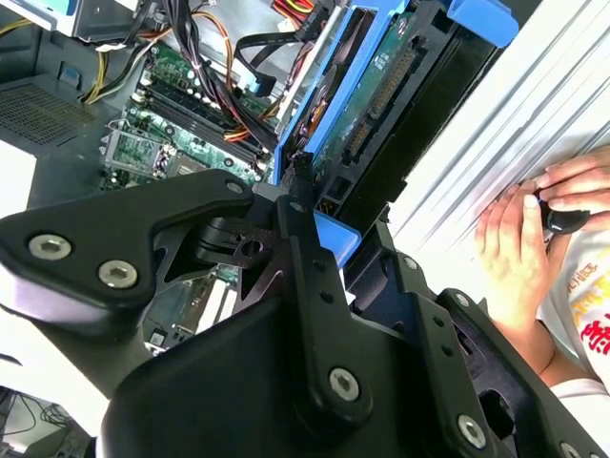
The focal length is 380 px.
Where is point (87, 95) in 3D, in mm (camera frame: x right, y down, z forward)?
(-233, -141, 404)

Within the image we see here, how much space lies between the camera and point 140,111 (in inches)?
16.52

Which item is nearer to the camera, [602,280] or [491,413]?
[491,413]

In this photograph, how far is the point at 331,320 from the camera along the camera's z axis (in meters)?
0.077

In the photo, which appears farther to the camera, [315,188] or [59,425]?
[59,425]

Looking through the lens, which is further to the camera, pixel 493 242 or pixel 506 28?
pixel 493 242

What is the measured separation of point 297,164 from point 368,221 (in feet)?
0.122

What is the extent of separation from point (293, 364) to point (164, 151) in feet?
1.376

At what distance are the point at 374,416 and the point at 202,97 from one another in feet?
1.292

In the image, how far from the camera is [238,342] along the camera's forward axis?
70 millimetres

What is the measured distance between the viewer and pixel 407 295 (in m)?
0.103

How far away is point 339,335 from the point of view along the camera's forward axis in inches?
2.91

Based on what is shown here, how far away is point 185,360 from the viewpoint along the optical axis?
6.2 centimetres

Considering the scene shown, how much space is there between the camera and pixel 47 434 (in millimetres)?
1911

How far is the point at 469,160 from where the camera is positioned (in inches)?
17.70

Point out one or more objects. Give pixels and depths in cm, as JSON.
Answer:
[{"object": "disk", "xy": [368, 105], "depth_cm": 11.5}]

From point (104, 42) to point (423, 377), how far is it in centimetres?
34.3

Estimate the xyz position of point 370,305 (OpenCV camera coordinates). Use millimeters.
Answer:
(23, 27, 128)
